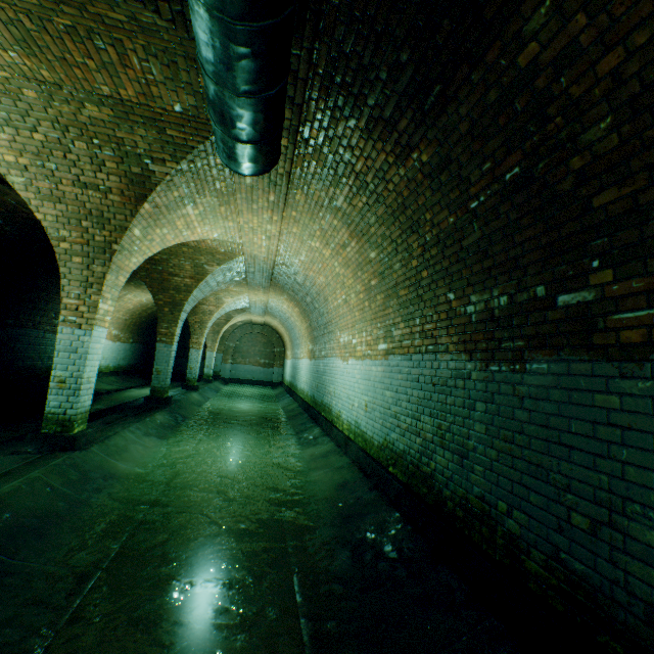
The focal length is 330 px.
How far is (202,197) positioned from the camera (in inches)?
216

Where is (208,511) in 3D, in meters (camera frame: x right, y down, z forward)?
(-1.59, 2.49, 4.42)

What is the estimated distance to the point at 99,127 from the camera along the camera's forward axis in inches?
159

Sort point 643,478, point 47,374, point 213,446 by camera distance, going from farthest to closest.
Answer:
point 47,374 → point 213,446 → point 643,478

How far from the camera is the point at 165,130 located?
13.3 ft

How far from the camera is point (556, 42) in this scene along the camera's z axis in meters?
1.90

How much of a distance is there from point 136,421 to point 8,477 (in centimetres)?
358

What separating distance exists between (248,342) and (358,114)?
22982 mm

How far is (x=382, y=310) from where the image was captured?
542cm

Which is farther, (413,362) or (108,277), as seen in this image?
(108,277)

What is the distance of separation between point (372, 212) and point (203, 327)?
39.8 ft

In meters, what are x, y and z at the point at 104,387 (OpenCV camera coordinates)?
(-10.09, 2.76, 14.85)

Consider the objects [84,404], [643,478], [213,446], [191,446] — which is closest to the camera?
[643,478]

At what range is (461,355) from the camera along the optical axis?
130 inches

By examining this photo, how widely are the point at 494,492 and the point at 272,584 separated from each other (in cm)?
222

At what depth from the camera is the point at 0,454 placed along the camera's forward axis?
17.2 feet

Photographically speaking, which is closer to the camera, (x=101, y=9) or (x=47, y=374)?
(x=101, y=9)

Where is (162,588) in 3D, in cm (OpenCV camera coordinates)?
(-146, 232, 291)

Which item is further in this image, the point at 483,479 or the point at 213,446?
the point at 213,446

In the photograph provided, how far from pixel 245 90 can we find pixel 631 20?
2137mm

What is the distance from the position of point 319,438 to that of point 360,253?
4540 mm

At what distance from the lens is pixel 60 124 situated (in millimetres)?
4008

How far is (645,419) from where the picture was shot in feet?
5.61
